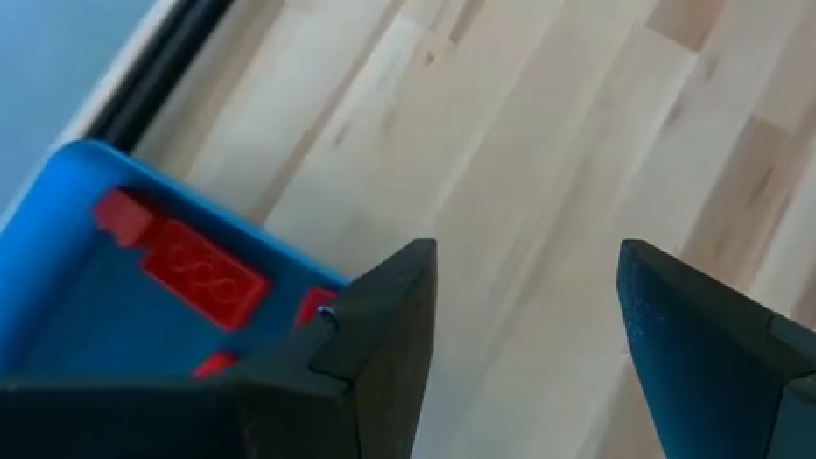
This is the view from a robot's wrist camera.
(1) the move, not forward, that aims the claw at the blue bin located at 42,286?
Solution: 25.7 cm left, 11.2 cm down
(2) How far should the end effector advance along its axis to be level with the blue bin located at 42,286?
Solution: approximately 17.4 cm
